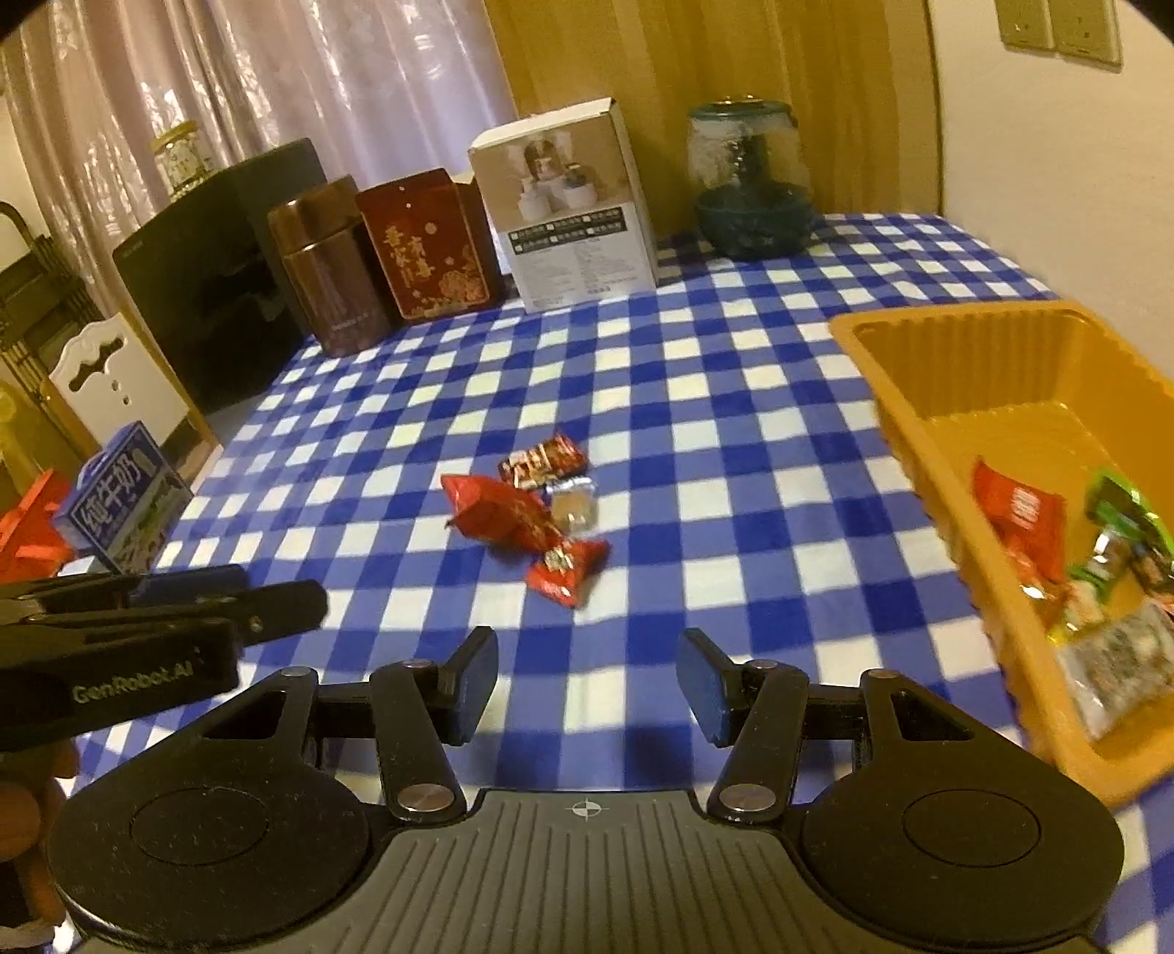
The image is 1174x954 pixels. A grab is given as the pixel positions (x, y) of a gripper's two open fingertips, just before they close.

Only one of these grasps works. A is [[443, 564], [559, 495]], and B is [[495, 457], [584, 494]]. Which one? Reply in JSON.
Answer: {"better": "A", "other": "misses"}

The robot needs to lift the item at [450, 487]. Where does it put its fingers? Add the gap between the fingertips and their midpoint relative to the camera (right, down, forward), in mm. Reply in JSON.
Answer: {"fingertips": [[502, 580], [510, 479]], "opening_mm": 76, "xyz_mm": [-43, 10, 299]}

